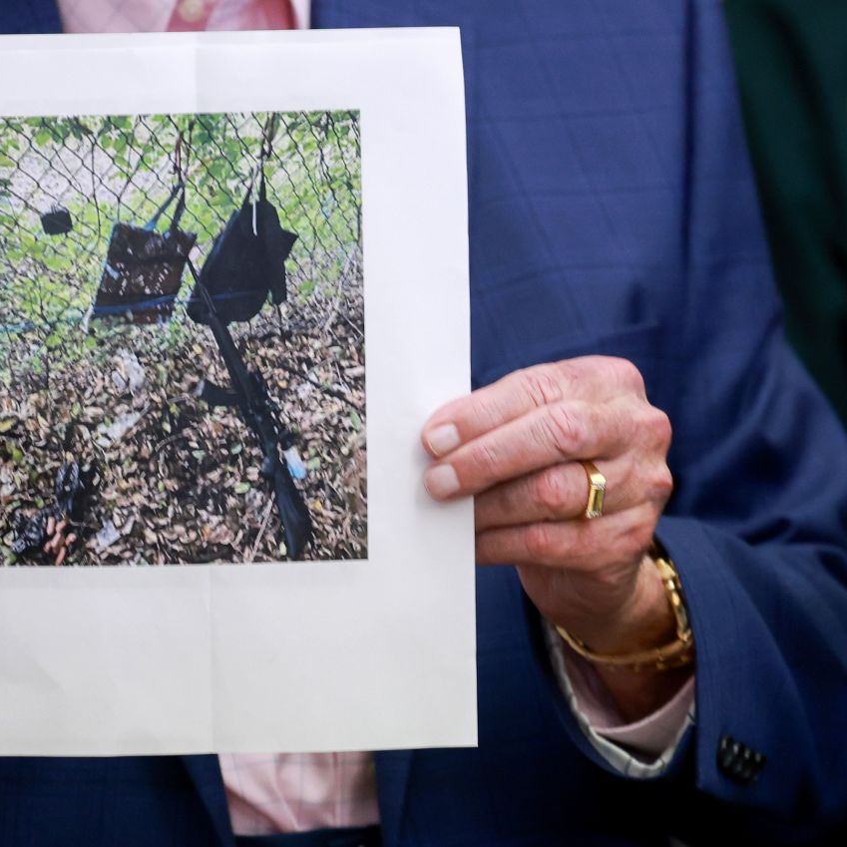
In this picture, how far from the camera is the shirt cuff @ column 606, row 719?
The shirt cuff @ column 606, row 719 is at a depth of 868 mm.
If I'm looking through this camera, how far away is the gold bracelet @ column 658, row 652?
The z-distance from the camera to the gold bracelet @ column 658, row 652 is 834 mm.
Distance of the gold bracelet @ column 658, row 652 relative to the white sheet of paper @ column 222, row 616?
The distance of the white sheet of paper @ column 222, row 616 from the gold bracelet @ column 658, row 652 is about 203 mm.
